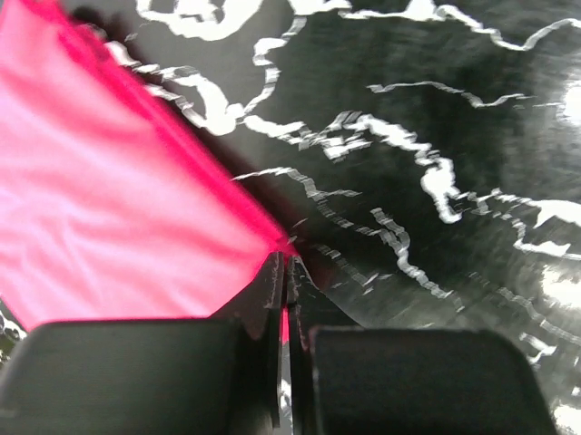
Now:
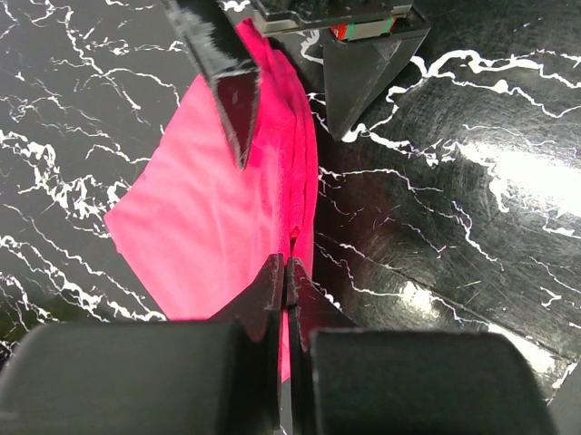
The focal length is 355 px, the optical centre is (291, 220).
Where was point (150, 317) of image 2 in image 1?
hidden
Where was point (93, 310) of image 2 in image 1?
hidden
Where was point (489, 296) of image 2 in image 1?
hidden
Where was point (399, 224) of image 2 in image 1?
[308, 246]
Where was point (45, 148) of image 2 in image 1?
out of view
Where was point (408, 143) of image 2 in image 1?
[299, 126]
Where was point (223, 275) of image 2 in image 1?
hidden
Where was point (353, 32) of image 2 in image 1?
out of view
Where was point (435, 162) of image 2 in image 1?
[339, 151]
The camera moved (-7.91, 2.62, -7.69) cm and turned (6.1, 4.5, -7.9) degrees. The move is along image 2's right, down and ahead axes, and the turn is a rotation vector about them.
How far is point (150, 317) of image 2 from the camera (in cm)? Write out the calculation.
Match in image 1: hidden, so can't triangulate
Depth: about 35.0 cm
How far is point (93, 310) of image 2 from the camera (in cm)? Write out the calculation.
Match in image 1: hidden, so can't triangulate
Depth: about 39.0 cm
